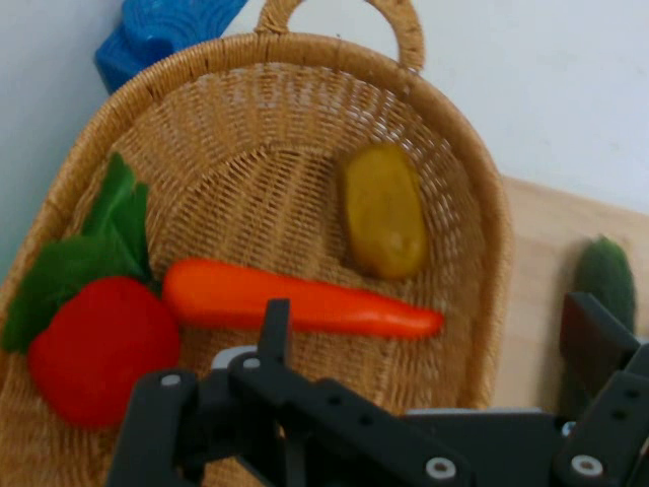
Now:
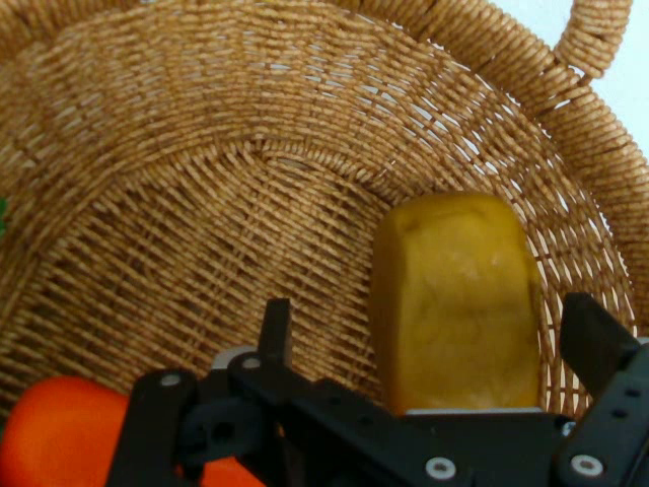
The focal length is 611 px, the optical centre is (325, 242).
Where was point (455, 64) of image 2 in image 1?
[358, 81]
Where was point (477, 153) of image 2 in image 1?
[385, 129]
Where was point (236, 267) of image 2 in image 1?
[265, 209]
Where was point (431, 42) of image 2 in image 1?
[342, 72]
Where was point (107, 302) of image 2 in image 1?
[201, 233]
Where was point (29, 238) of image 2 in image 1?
[157, 208]
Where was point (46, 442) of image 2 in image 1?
[183, 280]
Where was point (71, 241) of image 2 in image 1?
[178, 207]
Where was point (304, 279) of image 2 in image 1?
[303, 211]
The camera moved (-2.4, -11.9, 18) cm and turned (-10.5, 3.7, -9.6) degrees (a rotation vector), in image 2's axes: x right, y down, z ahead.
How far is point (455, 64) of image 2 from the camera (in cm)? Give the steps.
Same point in image 1: (358, 81)
Lens distortion: small
Without the rotation = (358, 81) rotated by (10.5, -3.7, 9.6) degrees = (357, -40)
Parallax in y = -40 - 64 = -104 px
Pixels from centre = -40 - 242 = -282 px
Depth = (focal length × move down - pixels from centre × move ahead) / parallax = (611 × (-11.9) - (-282) × 18) / (-104) = (-7270.9 - (-5076)) / (-104) = -2194.9 / (-104) = 21.1 cm
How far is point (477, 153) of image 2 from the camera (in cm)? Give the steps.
Same point in image 1: (385, 129)
Lens distortion: small
Without the rotation = (385, 129) rotated by (10.5, -3.7, 9.6) degrees = (376, 18)
Parallax in y = 18 - 153 = -135 px
Pixels from centre = 18 - 242 = -224 px
Depth = (focal length × move down - pixels from centre × move ahead) / parallax = (611 × (-11.9) - (-224) × 18) / (-135) = (-7270.9 - (-4032)) / (-135) = -3238.9 / (-135) = 24.0 cm
